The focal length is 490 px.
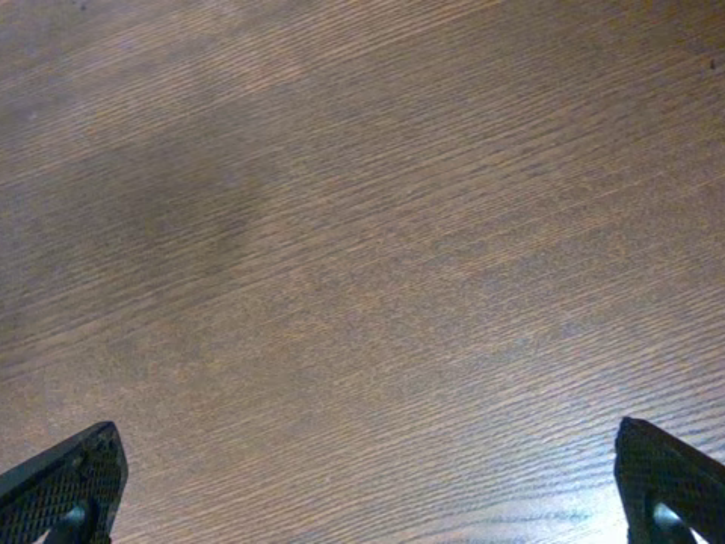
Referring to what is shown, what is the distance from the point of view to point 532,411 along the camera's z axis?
24.9 cm

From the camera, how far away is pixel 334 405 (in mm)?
252

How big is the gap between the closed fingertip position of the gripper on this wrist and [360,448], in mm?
163

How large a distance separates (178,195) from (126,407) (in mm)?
116

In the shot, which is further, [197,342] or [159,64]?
[159,64]

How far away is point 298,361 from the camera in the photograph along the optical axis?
255 mm

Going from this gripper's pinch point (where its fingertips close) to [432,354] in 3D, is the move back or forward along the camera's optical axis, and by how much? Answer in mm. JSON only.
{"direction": "forward", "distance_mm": 159}

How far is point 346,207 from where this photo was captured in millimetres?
266

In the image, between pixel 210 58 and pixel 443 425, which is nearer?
pixel 443 425

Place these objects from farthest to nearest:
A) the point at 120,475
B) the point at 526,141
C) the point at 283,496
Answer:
1. the point at 526,141
2. the point at 283,496
3. the point at 120,475

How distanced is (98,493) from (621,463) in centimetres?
9.5

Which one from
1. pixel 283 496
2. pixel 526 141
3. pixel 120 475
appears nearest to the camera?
pixel 120 475

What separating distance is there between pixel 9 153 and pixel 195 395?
17.6 centimetres

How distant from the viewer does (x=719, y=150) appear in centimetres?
26.5

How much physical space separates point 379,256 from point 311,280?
38mm

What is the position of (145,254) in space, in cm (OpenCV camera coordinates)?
(-11.8, -1.0, 26.6)

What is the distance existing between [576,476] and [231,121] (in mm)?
261

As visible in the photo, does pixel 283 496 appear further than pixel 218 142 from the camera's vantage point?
No

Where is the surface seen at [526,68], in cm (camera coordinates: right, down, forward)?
(9.2, -11.4, 27.4)

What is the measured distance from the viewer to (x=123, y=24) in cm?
28.5

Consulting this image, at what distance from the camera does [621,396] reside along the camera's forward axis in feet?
0.816

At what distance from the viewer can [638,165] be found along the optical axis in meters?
0.265

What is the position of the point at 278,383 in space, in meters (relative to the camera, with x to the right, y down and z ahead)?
(-0.043, 0.058, 0.254)

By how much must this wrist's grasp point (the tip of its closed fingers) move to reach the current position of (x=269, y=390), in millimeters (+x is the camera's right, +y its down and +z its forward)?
(-47, 27, 159)

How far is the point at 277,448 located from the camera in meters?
0.250

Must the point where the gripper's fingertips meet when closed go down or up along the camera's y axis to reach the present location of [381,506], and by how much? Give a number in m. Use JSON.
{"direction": "down", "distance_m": 0.083}

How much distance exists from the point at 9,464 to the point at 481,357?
0.252m
